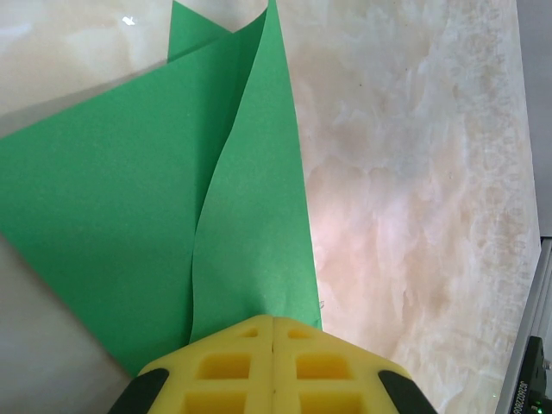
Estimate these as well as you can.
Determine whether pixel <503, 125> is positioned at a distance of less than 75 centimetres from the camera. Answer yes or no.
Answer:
yes
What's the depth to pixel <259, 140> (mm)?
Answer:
around 97 millimetres
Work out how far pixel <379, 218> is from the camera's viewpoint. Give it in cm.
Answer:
around 14.9 centimetres
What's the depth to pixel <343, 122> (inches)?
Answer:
around 5.2 inches
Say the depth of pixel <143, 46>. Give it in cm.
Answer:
around 7.6 centimetres
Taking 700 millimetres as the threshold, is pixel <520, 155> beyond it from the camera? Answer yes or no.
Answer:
no
